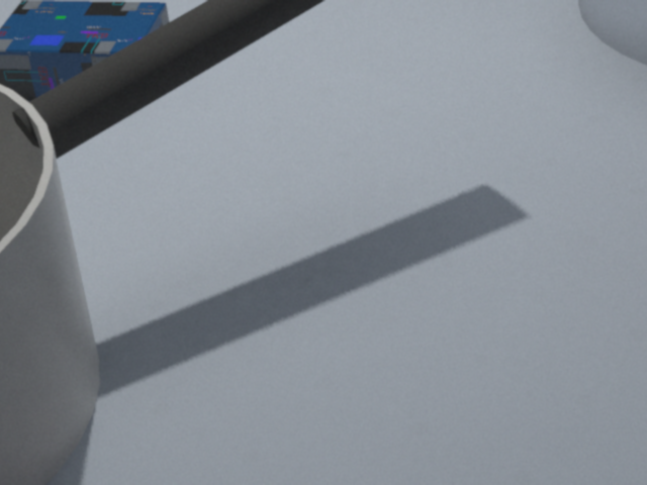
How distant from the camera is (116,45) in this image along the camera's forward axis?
62.0cm

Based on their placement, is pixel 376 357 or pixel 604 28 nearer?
pixel 376 357

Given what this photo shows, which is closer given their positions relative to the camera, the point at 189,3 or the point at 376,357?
the point at 376,357

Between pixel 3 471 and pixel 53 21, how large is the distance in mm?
298

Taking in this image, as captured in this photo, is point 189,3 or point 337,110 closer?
point 337,110

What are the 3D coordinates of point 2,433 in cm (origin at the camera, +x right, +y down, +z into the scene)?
(-10.1, 6.0, 40.7)

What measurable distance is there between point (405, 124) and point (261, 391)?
0.183 metres

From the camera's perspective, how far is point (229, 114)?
0.616 m

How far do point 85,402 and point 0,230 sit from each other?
94 mm

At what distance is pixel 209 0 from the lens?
0.472 meters

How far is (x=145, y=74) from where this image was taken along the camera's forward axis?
456 mm

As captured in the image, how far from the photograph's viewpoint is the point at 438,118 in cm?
59.8

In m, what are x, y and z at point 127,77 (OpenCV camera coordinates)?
(-0.069, -0.058, 0.454)

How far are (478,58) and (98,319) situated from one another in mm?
249

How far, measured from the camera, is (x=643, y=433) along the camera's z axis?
0.430m

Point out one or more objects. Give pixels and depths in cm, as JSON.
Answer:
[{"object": "box", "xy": [64, 40], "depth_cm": 62.8}]

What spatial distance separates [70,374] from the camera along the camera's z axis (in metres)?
0.436

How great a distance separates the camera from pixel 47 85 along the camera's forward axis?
24.93 inches
